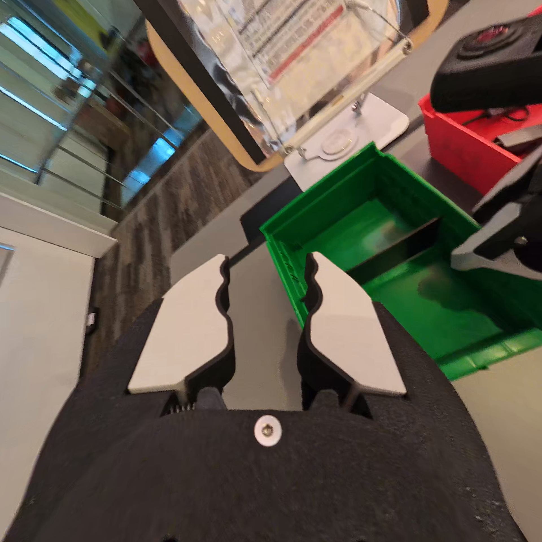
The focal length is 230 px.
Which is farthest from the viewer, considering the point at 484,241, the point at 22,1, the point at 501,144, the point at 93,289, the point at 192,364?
the point at 22,1

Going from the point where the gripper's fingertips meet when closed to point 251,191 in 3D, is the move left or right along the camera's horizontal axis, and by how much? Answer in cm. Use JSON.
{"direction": "left", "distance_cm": 4.9}

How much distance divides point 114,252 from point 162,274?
126.6cm

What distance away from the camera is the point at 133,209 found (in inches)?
116.08

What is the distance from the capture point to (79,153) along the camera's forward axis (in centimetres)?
384.1

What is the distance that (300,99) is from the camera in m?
0.331

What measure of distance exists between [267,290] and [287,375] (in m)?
0.162

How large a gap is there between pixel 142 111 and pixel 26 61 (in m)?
2.170

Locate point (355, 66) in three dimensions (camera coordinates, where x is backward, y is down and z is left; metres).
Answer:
(-0.313, -0.282, -0.117)

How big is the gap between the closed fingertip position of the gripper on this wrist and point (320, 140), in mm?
479

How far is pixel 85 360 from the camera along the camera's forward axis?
2.303 meters

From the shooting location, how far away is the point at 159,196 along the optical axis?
264.8 centimetres

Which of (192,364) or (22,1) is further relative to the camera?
(22,1)

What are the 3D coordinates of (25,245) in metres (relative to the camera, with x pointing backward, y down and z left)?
(-2.441, -0.277, 2.632)

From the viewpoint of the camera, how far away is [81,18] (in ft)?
15.185

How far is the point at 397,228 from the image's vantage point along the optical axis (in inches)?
14.39

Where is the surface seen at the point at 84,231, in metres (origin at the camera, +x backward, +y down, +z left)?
(-2.680, -0.467, 2.197)

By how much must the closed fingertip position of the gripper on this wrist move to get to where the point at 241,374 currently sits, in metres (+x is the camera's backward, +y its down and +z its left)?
(-0.286, 0.204, 0.055)

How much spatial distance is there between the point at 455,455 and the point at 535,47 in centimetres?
17.0

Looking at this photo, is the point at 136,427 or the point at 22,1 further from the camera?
the point at 22,1

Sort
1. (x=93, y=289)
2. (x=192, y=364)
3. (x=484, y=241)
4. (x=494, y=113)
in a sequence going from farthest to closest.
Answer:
(x=93, y=289), (x=494, y=113), (x=484, y=241), (x=192, y=364)

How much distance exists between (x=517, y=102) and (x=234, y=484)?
7.83 inches

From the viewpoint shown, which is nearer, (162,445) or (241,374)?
(162,445)

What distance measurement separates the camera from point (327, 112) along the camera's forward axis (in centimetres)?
33.3

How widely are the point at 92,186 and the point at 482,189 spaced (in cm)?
476.5

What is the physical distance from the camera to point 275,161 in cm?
37.8

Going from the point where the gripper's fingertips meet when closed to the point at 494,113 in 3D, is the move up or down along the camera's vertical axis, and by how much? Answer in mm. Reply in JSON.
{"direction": "up", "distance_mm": 217}
